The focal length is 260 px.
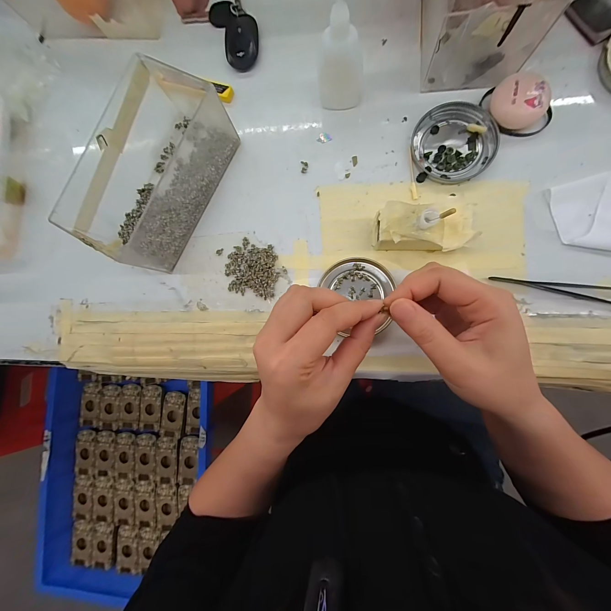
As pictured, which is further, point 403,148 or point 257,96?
point 257,96

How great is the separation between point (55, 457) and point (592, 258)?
3.109 feet

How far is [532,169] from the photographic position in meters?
0.250

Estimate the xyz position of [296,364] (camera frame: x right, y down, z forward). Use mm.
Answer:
(-5, 35, 154)

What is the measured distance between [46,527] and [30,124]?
77.4 centimetres

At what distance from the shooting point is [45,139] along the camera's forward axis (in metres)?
0.360

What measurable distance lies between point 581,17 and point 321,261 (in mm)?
339

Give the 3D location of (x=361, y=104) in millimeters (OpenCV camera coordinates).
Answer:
(61, -218, 280)

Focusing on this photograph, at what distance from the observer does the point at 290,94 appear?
0.965 ft

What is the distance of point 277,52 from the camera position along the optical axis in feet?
0.970

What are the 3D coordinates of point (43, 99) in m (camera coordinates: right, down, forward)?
(-0.350, -0.275, 0.346)

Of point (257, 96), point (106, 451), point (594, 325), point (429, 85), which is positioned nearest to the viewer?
point (594, 325)

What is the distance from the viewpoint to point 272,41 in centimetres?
29.5

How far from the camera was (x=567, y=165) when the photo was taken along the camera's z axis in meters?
0.247

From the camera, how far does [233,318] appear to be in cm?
28.4

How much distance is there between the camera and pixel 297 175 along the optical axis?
28.5 cm

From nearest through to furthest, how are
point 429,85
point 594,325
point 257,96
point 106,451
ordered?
point 594,325, point 429,85, point 257,96, point 106,451

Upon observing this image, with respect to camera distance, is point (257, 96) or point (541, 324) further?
point (257, 96)

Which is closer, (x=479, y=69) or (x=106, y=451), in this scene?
(x=479, y=69)

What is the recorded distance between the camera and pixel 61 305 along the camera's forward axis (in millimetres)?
319

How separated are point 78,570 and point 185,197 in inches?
33.40

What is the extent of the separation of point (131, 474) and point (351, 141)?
76.5 cm

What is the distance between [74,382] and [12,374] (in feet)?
0.841
